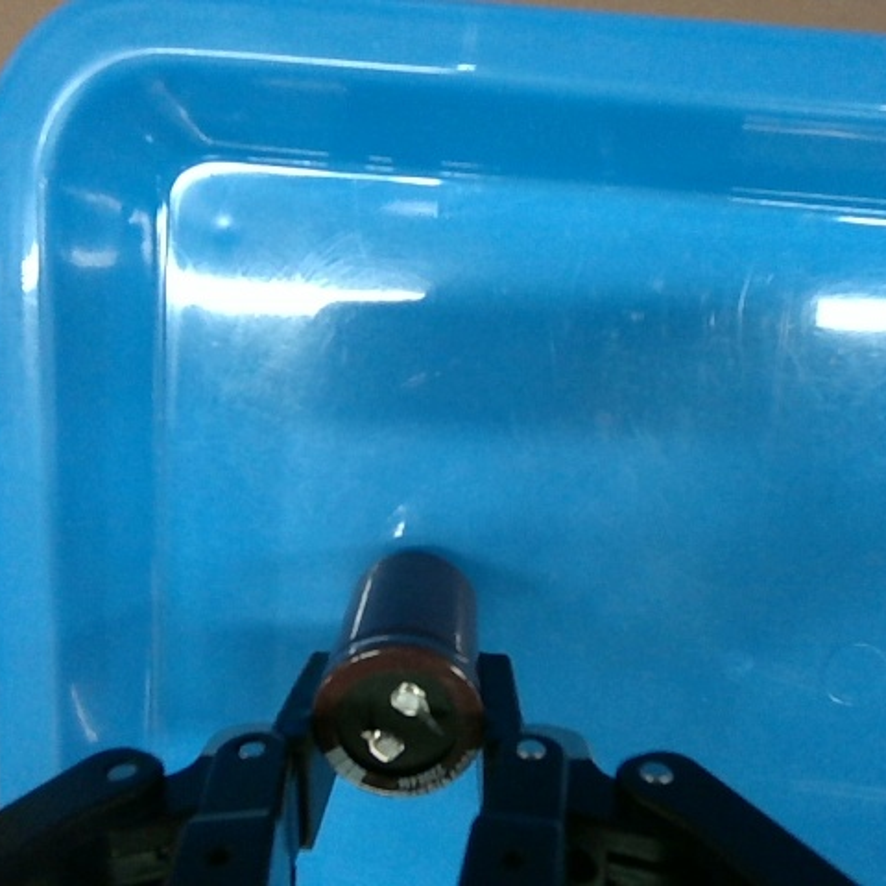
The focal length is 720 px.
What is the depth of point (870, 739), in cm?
17.8
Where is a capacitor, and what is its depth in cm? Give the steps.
Pixel: (399, 706)
Edge pixels: (325, 672), (475, 672)
Span in pixels = 475 − 325 = 150 px
Actual span ≈ 2.6 cm
Distance from the camera = focal length × actual span ÷ span in pixels = 720 × 2.6 ÷ 150 = 12.5 cm
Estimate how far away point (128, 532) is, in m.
0.162
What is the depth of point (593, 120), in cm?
13.5
